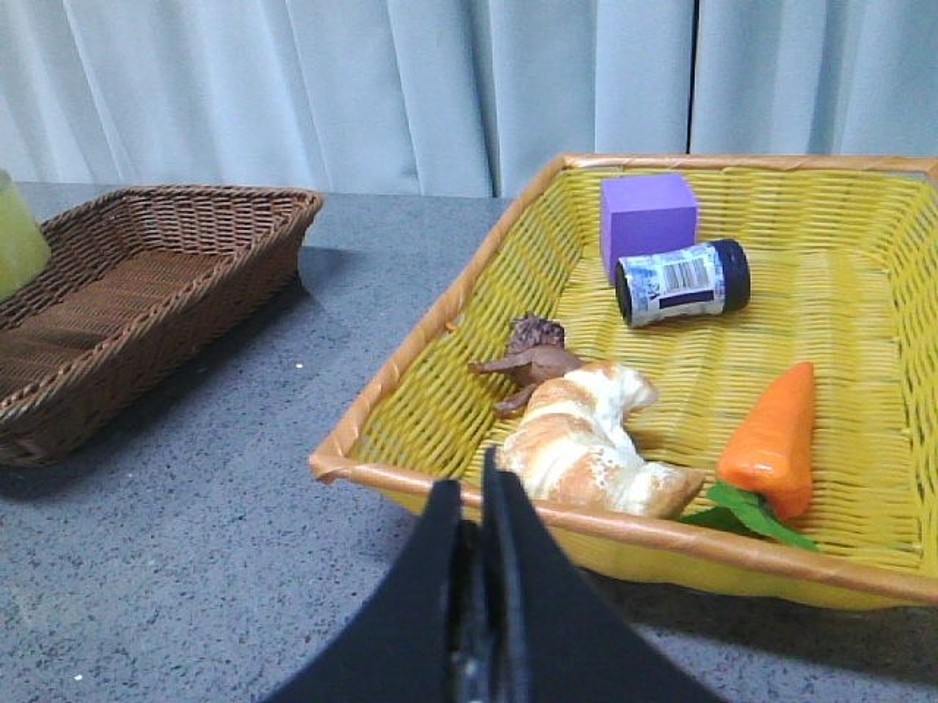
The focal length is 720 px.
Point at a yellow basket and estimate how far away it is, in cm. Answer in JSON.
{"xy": [836, 230], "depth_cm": 53.6}
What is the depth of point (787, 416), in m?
0.349
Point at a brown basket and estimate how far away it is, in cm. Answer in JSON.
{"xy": [157, 267], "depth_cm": 65.8}
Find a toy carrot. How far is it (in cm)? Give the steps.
Pixel: (767, 454)
Opposite edges: (731, 437), (810, 440)
Size in pixels = sqrt((810 - 731)^2 + (440 - 437)^2) = 79 px
Physical size ≈ 3.6 cm
Distance = focal length * physical size / size in pixels = 720 * 3.6 / 79 = 32.8 cm
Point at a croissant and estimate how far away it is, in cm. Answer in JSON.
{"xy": [572, 453], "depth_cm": 31.4}
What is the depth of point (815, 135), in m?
0.653
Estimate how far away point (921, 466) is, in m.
0.347
